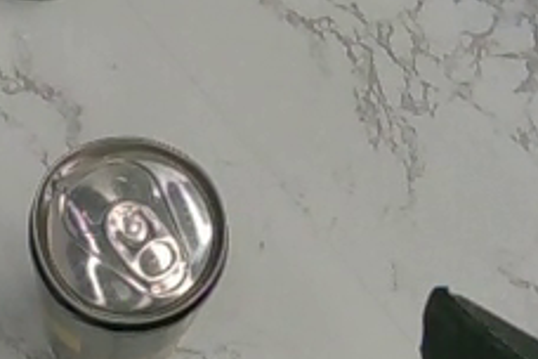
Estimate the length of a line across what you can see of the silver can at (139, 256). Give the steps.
Actual span ≈ 5.4 cm
Endpoints: (39, 277), (228, 238)
Span in the image = √((228 − 39)² + (277 − 238)²) = 193 px
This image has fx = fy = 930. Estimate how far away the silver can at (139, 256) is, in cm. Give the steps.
Distance = focal length × actual span ÷ span in the image = 930 × 5.4 ÷ 193 = 26.0 cm
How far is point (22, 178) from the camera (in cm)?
41.3
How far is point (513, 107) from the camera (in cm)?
45.1
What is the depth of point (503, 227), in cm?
42.9
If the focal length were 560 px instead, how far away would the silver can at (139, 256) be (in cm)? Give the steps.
Distance = focal length × actual span ÷ span in the image = 560 × 5.4 ÷ 193 = 15.7 cm
